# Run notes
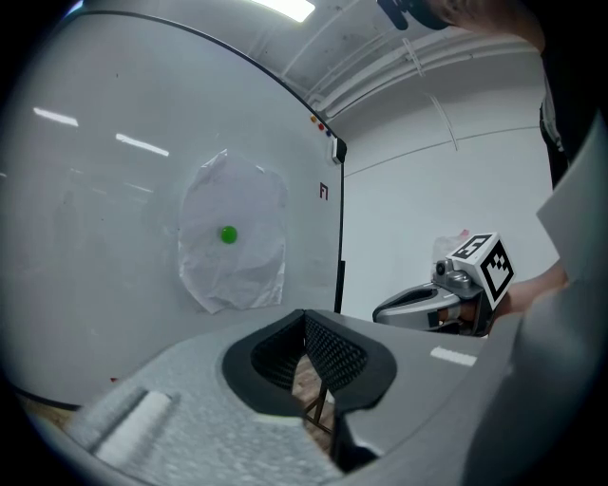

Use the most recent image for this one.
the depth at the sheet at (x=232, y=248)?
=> 25.8cm
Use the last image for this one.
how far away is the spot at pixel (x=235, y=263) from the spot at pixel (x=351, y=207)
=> 153.9cm
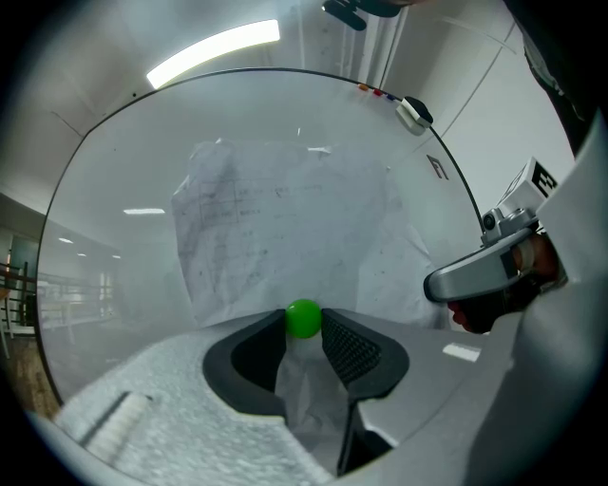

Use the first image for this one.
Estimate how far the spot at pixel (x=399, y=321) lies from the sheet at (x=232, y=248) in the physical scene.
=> 28.7cm
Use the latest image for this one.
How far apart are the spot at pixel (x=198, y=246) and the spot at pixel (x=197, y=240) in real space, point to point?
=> 0.5cm
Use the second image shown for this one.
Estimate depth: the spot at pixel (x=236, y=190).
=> 11.2cm
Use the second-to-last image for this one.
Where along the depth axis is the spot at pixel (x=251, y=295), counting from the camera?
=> 27.3cm
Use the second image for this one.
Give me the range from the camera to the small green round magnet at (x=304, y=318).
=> 10.1cm
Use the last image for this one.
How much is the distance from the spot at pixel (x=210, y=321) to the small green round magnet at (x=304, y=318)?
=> 7.3cm
